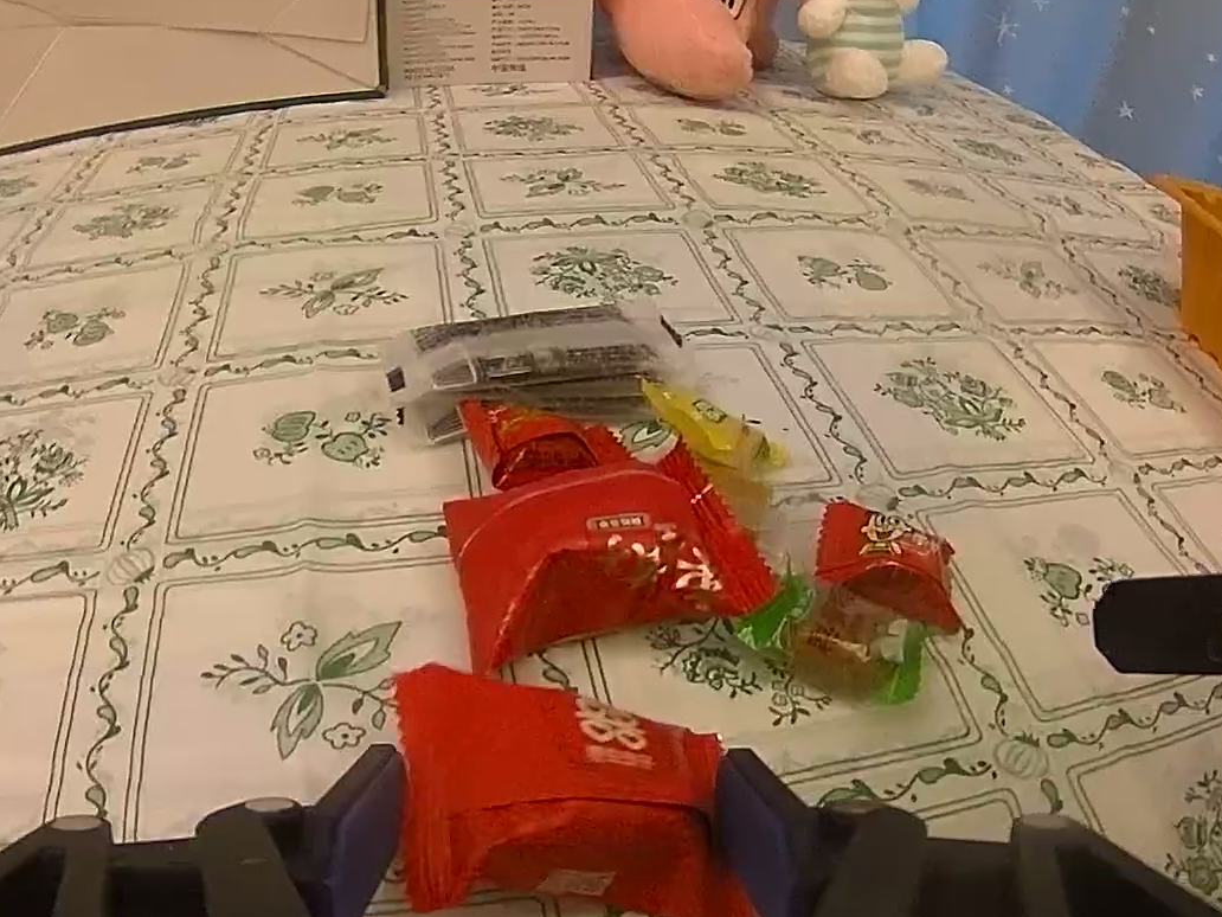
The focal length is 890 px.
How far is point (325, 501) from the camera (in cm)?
22.7
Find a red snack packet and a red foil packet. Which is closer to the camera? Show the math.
Red snack packet: at (536, 789), depth ≈ 13.2 cm
Red foil packet: at (885, 559), depth ≈ 19.9 cm
Depths: 13.2 < 19.9
Closer to the camera: red snack packet
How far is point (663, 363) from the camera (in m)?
0.254
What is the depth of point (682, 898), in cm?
14.2
